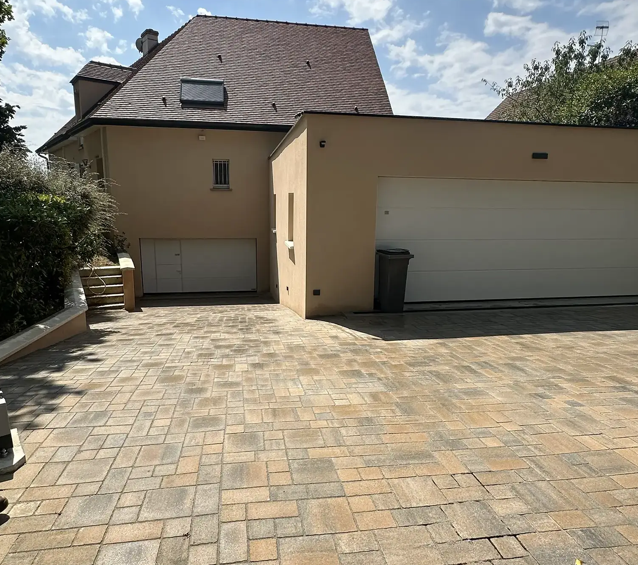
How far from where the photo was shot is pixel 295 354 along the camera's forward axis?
222 inches

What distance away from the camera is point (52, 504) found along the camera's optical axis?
264cm

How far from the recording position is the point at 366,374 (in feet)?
16.1

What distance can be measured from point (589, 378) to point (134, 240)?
12.8 metres

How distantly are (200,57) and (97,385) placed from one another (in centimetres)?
1450

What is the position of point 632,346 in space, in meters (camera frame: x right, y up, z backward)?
(4.65, -0.94, -6.10)

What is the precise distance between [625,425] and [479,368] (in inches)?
62.9

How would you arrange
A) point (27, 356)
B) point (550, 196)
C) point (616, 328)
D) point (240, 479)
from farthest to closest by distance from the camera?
point (550, 196), point (616, 328), point (27, 356), point (240, 479)

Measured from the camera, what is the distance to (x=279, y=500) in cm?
272

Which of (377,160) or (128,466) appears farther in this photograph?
(377,160)

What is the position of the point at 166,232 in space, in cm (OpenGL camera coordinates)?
(-501, 164, -1348)

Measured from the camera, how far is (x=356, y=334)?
665 centimetres

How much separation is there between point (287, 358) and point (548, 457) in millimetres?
3160

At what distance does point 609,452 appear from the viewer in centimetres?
331

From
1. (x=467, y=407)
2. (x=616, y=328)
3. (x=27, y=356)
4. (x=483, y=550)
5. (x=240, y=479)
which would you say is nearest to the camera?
(x=483, y=550)

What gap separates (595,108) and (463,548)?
16.9 metres

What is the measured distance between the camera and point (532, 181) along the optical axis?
8.46 m

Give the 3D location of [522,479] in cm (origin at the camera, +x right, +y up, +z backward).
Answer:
(146, -140, -297)

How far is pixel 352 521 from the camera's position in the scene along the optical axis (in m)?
2.54

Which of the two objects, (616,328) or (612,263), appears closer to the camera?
(616,328)

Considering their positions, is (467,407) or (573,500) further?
(467,407)

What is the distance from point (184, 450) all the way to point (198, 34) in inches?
681

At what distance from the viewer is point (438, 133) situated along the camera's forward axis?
25.4 feet
